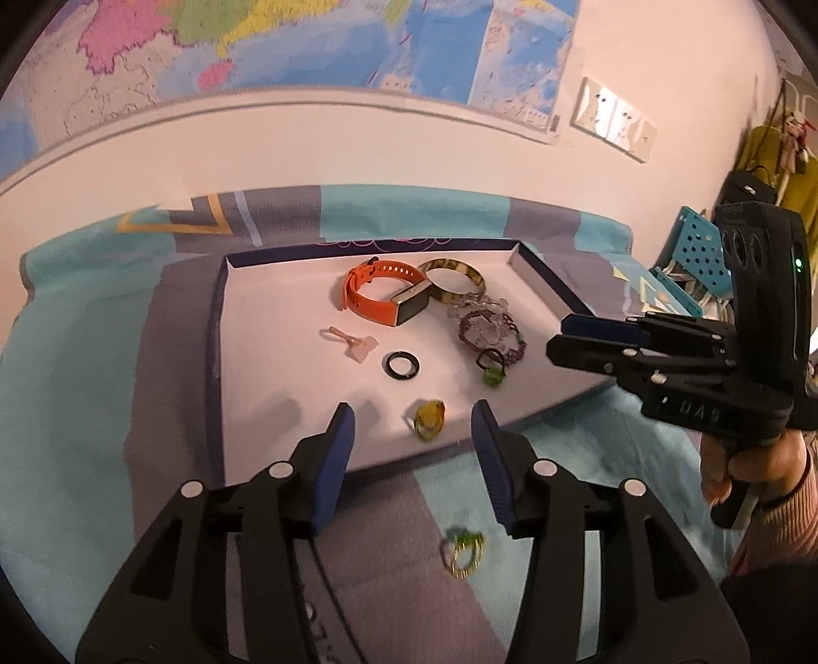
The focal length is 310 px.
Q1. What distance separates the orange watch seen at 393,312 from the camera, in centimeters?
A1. 22 centimeters

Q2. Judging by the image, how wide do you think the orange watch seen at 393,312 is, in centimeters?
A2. 7 centimeters

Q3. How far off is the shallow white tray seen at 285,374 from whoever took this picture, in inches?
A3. 7 inches

